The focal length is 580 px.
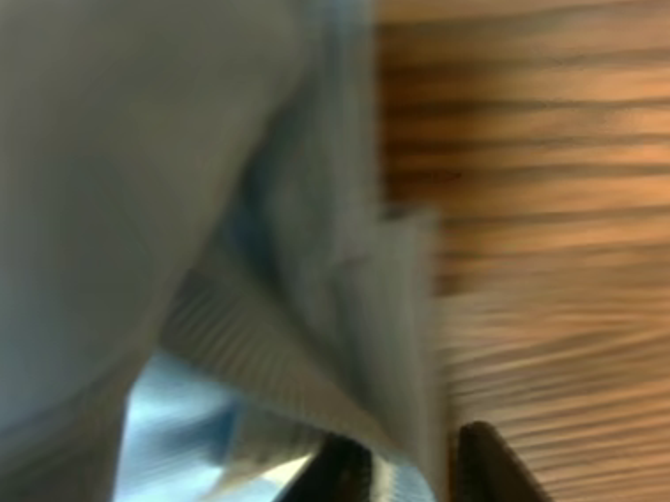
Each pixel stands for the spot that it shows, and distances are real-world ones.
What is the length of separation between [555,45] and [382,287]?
0.055m

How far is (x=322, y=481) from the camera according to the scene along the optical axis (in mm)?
72

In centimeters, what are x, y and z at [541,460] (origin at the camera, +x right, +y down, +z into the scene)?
(4.9, 5.0, 13.1)

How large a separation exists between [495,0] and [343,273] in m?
0.056

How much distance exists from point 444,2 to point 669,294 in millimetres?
75

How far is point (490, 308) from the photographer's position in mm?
117

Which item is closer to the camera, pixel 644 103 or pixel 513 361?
pixel 644 103

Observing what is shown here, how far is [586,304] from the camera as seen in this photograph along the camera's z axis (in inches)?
4.52

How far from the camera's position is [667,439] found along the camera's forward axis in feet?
0.415

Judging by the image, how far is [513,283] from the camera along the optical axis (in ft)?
0.375

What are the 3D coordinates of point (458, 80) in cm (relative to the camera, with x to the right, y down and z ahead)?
(2.2, -3.1, 10.0)

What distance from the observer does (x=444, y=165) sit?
0.106m

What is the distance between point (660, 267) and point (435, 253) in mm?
47

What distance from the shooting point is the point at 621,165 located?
103 millimetres

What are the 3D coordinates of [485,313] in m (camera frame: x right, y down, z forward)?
(0.032, 0.013, 0.117)

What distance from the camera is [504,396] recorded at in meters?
0.125

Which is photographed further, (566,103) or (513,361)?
(513,361)

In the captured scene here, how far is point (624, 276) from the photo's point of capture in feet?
0.367

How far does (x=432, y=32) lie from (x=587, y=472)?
0.351 feet
